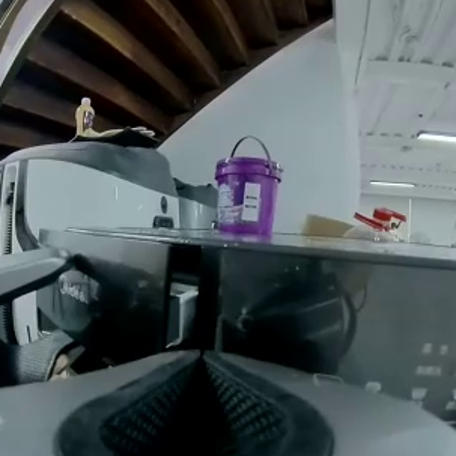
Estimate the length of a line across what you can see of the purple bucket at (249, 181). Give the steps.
Physical size ~ 14.1 cm
Edges: (217, 180), (276, 190)
Apparent size = sqrt((276 - 217)**2 + (190 - 180)**2) = 60 px
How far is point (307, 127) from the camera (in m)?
1.413
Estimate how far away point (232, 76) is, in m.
1.497
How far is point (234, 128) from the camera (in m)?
1.580
